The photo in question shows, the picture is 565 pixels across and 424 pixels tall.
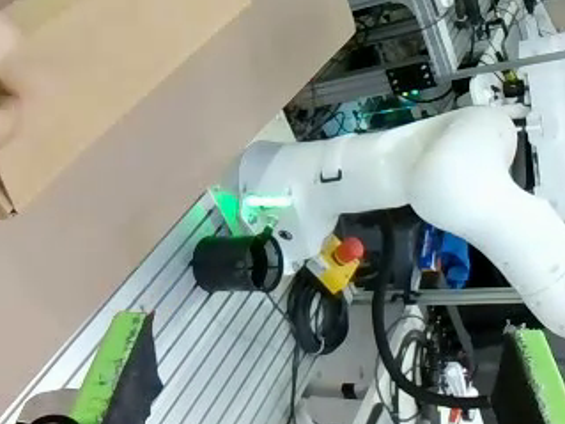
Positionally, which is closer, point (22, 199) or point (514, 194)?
point (22, 199)

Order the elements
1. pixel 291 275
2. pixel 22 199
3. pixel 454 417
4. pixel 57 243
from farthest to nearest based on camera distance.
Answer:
pixel 454 417 > pixel 291 275 > pixel 57 243 > pixel 22 199

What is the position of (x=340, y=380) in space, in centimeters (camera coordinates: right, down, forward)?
(10.4, 30.5, 113.5)

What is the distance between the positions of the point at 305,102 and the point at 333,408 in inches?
59.27

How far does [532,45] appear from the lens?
2.002m

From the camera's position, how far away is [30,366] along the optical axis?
1.678 feet

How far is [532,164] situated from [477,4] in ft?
1.863

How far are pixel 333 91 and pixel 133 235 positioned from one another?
177.5cm

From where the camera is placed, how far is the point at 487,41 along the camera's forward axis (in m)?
2.037

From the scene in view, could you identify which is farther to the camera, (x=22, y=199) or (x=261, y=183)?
(x=261, y=183)

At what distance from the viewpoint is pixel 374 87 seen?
2.155m

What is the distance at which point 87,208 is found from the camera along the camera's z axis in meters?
0.576

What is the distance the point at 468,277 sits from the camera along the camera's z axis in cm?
223.0

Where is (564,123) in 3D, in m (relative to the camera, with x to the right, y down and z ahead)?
(0.899, -0.276, 1.909)

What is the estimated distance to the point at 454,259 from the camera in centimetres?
227.4

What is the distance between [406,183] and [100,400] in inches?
29.98

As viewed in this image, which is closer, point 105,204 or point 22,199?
point 22,199

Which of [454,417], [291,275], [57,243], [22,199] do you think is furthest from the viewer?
[454,417]

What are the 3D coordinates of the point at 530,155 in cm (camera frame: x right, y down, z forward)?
(81.3, -18.0, 200.2)

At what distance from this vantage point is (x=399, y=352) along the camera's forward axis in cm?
115.6

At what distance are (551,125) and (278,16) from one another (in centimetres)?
139.0

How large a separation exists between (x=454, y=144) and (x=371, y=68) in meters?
1.440

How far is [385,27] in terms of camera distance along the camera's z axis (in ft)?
6.807
